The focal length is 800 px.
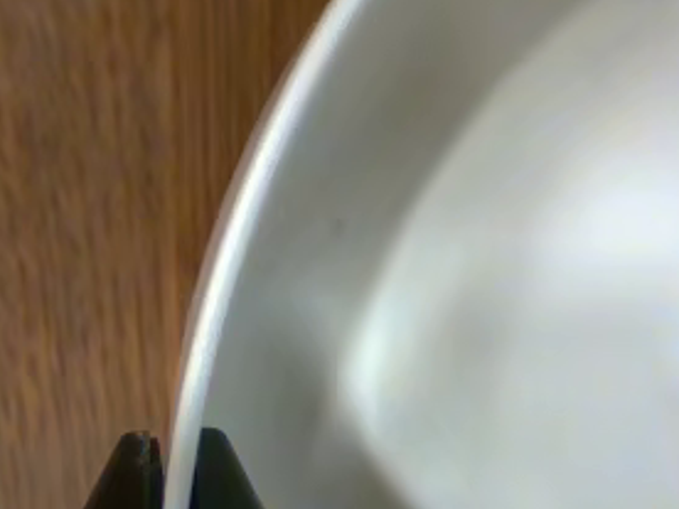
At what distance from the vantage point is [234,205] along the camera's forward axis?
4.64 inches

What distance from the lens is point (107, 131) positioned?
0.110m

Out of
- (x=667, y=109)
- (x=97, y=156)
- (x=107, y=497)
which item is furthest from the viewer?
(x=667, y=109)

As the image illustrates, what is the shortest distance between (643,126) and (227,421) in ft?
0.254

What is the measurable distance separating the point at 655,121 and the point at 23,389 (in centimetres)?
10.4

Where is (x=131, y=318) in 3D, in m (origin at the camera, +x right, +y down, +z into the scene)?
(-0.031, 0.010, 0.117)

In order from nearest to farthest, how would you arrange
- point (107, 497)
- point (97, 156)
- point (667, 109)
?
point (107, 497), point (97, 156), point (667, 109)

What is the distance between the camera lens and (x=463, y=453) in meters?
0.136

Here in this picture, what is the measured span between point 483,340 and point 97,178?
2.55 inches

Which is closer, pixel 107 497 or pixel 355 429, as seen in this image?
pixel 107 497

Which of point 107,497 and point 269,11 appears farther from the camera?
point 269,11

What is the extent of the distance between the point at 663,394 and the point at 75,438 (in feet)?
0.314

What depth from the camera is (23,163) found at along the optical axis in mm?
106

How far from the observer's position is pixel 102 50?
4.23 inches

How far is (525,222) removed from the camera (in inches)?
5.10

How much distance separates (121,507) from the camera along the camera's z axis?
72mm

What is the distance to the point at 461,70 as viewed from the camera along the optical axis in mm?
119

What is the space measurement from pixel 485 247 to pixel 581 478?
44 mm

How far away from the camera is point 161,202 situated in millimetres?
115

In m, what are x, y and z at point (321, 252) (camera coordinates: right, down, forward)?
(-0.003, 0.000, 0.115)

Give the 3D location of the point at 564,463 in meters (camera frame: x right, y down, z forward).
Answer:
(0.035, 0.034, 0.143)
